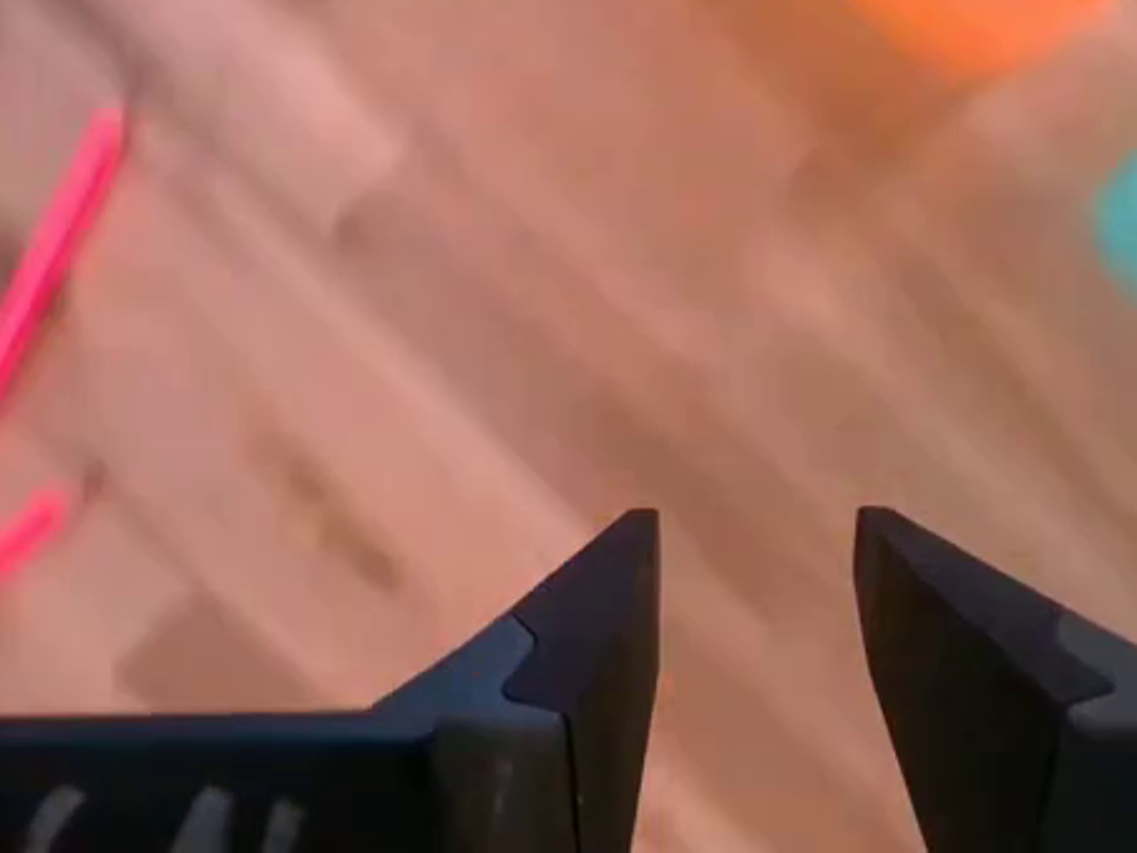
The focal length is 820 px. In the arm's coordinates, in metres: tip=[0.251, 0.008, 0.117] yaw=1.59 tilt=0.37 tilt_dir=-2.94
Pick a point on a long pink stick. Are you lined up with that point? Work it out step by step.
Long pink stick: at (89, 177)
Going straight down, the gripper lands at: (756, 469)
Gap right in the picture ≈ -0.196 m
Gap up in the picture ≈ 0.086 m
Picture right, in the arm's axes = (cos(yaw), sin(yaw)) = (cos(1.59), sin(1.59)) = (-0.019, 1.000)
Picture up, in the arm's axes = (-sin(yaw), cos(yaw)) = (-1.000, -0.019)
Move = gap right * picture right + gap up * picture up = -0.196 * (-0.019, 1.000) + 0.086 * (-1.000, -0.019) = (-0.082, -0.198) m
Target = tip + move = (0.251, 0.008) + (-0.082, -0.198) = (0.169, -0.190) m
Distance to move = sqrt((-0.082)^2 + (-0.198)^2) = 0.214 m
Lined up (within 0.02 m)? 0.214 >= 0.02, so no
